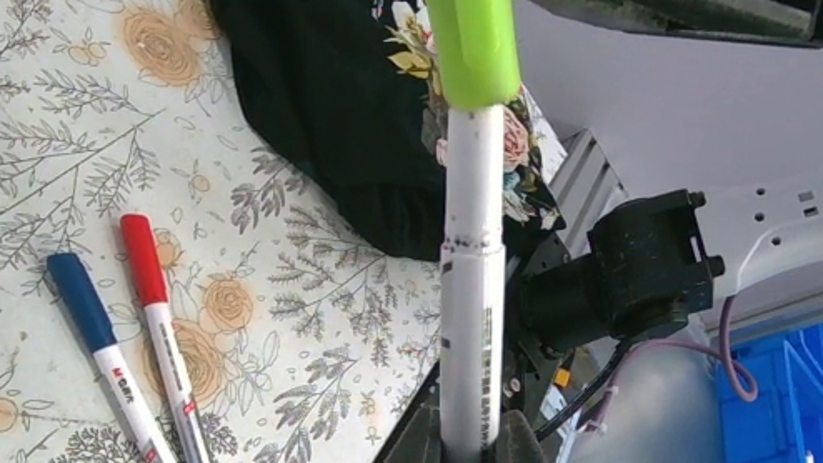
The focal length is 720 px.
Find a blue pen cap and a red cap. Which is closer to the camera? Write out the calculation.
Blue pen cap: at (64, 263), depth: about 28.5 cm
Red cap: at (137, 230), depth: about 31.6 cm
Depths: 28.5 < 31.6
Closer to the camera: blue pen cap
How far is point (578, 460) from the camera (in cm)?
55.2
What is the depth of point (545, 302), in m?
0.524
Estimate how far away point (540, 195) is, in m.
0.580
